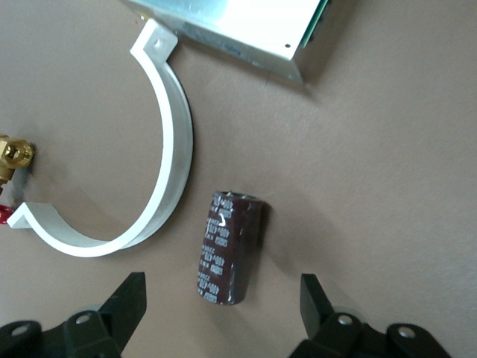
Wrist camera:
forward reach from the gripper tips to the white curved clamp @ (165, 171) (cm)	2.0
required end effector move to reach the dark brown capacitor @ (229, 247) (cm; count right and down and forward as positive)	[0.4, -2.6, -0.2]
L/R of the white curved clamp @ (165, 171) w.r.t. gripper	left
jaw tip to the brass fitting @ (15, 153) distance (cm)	21.6
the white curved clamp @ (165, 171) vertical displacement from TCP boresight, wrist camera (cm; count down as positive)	-6.7
